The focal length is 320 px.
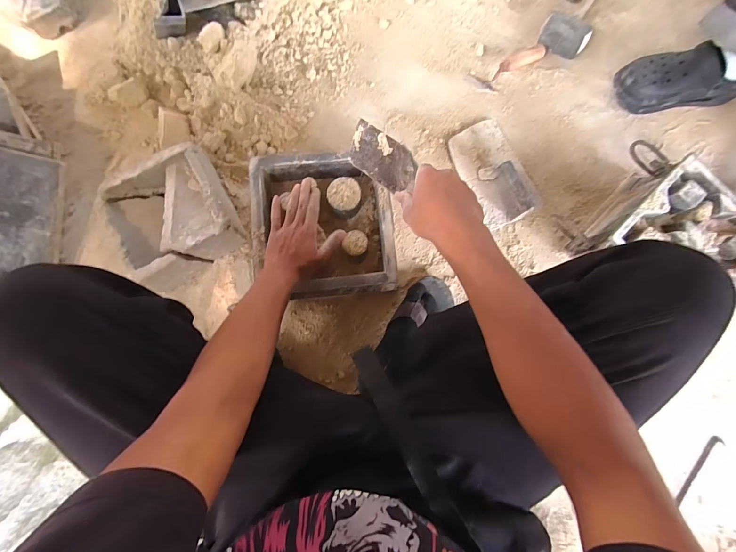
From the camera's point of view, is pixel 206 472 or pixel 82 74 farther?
pixel 82 74

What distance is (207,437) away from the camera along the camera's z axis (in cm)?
24.2

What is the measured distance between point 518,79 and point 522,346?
28.05 inches

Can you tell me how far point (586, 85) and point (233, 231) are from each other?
832 millimetres

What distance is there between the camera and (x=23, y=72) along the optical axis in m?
0.713

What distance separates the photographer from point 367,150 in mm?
489

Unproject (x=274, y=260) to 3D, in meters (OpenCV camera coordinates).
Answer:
(-0.145, -0.024, 0.497)

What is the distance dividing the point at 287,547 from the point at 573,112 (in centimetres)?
89.9

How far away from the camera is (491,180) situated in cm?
67.7

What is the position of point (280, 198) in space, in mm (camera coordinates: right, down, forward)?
(-149, -132, 547)

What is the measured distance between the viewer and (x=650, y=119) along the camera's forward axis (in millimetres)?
717

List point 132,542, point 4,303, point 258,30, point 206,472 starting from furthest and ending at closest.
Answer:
point 258,30 → point 4,303 → point 206,472 → point 132,542

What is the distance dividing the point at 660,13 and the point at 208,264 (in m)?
1.161

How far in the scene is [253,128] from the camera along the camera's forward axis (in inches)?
26.25

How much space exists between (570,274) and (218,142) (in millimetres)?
674

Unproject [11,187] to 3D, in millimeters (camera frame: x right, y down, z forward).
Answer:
(-646, -160, 581)

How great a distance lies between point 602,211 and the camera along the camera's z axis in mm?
665

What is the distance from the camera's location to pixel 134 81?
65.7cm

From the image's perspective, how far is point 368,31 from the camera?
2.405ft

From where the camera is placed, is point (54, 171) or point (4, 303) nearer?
point (4, 303)

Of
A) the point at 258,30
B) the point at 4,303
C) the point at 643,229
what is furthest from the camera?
the point at 258,30

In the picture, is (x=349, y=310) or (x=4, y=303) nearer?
(x=4, y=303)

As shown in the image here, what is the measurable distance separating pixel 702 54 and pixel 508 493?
0.866 m
